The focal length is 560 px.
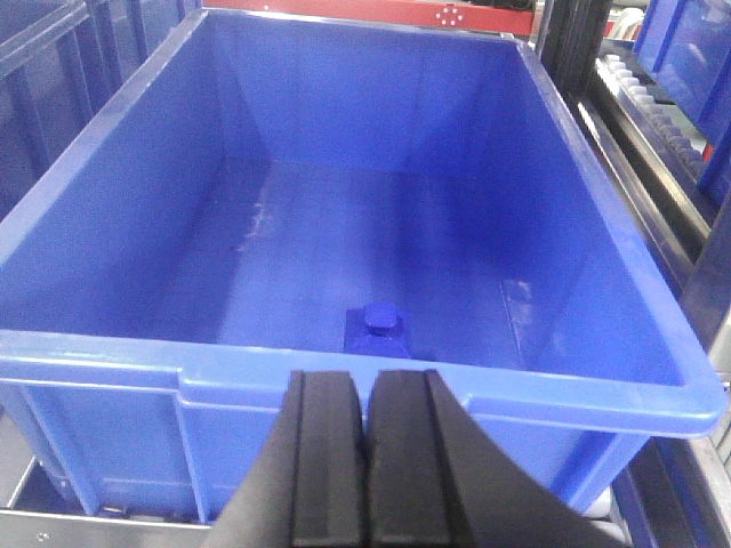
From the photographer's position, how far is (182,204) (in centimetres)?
52.8

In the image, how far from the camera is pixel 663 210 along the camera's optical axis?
24.22 inches

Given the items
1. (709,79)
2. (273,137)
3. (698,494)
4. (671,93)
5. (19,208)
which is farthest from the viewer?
(671,93)

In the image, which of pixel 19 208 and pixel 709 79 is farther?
pixel 709 79

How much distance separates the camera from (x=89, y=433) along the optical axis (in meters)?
0.283

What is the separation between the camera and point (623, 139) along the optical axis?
0.775 m

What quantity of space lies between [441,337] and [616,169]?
1.226 feet

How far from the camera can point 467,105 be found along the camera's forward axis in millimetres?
624

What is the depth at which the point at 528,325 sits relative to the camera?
17.92 inches

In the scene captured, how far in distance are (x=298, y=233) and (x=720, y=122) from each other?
59.7cm

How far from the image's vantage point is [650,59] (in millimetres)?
1014

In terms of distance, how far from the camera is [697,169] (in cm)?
67.0

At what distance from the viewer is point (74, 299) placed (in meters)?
0.341

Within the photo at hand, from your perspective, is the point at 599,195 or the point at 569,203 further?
the point at 569,203

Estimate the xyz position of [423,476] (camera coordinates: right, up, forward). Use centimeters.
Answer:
(0.8, -3.3, 8.2)

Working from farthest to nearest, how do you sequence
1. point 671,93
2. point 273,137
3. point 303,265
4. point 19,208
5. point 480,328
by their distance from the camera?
point 671,93
point 273,137
point 303,265
point 480,328
point 19,208

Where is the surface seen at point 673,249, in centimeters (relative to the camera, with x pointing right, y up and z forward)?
(30.3, 0.3, 55.6)

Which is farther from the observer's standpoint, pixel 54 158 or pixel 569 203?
pixel 54 158

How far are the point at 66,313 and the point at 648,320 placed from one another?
32.4 cm

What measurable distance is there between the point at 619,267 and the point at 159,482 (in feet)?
0.942

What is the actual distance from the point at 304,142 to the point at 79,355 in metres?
0.461

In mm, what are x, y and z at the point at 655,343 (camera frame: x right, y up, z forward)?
(143, -45, 279)

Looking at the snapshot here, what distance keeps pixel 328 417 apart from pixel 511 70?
22.25 inches
